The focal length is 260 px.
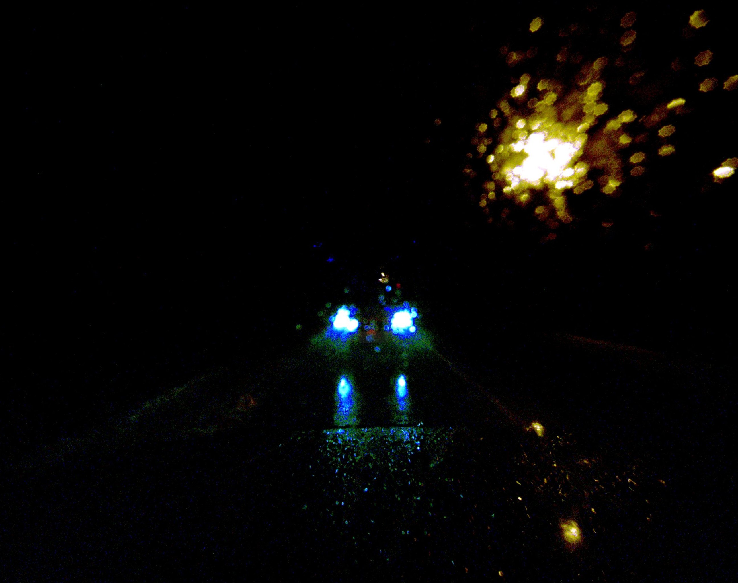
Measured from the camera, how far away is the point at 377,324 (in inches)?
241

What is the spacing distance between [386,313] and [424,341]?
2333 mm

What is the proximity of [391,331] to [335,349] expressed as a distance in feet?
4.93

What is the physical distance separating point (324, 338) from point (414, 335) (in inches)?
132

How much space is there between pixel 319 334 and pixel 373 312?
4.33m

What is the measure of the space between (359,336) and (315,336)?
176 inches

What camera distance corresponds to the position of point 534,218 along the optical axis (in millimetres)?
11358

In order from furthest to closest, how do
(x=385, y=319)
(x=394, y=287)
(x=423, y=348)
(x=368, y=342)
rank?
(x=394, y=287) → (x=423, y=348) → (x=385, y=319) → (x=368, y=342)

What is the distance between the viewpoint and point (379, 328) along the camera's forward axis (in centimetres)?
609

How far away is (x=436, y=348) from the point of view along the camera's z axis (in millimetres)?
7507

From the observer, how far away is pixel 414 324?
13.0 m

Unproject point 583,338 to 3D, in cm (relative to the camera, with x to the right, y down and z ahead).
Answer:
(685, 143, 833)

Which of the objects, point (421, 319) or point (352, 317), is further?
point (421, 319)

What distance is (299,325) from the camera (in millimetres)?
12873

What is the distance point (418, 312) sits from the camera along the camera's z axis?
66.5ft

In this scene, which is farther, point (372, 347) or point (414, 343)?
point (414, 343)

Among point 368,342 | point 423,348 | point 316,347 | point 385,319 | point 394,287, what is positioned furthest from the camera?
point 394,287

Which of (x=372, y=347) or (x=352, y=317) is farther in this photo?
(x=352, y=317)

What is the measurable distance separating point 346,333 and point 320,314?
493 inches

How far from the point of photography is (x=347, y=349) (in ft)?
20.2

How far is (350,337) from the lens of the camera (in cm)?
598

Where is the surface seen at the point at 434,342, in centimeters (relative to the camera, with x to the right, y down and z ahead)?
(210, 156, 845)

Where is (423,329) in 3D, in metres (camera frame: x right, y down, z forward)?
(2.31, 1.53, 11.21)
